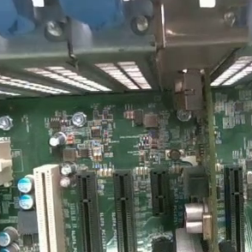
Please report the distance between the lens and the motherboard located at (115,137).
about 191 mm
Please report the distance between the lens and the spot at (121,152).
about 191 mm
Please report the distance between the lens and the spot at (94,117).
about 193 mm
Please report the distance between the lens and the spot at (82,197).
about 190 mm
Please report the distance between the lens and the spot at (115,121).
about 191 mm
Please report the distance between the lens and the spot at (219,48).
about 83 mm
